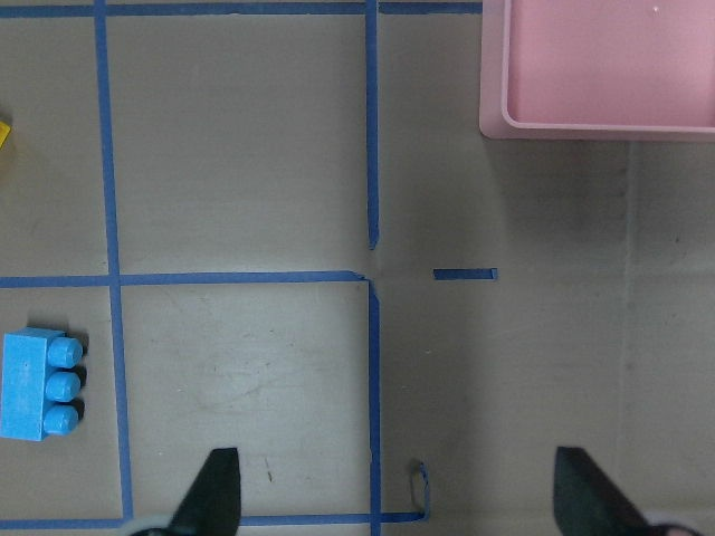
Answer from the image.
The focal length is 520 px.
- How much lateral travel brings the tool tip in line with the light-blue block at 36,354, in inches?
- Left 11.8 inches.
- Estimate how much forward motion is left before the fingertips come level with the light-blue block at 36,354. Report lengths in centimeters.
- 28.8 centimeters.
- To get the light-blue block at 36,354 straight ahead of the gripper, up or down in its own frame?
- Down.
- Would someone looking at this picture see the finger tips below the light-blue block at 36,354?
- Yes.
